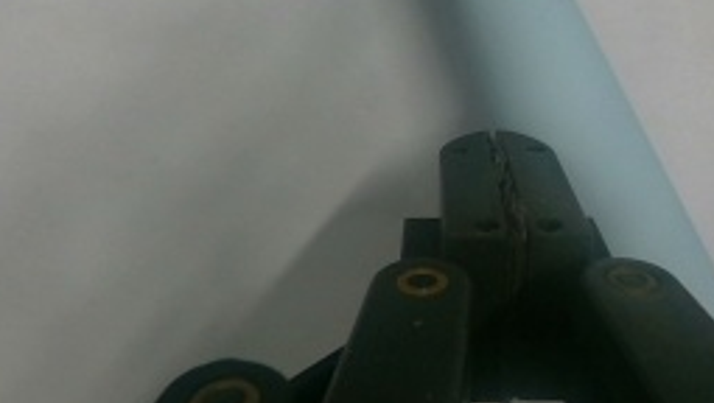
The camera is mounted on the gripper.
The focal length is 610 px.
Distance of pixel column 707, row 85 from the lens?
Roughly 12.0 centimetres.
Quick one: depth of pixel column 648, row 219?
Roughly 9.2 centimetres.
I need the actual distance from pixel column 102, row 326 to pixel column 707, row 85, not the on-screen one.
Roughly 13.2 centimetres.
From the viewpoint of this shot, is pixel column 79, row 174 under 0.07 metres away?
No.
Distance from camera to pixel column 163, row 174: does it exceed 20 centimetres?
No.
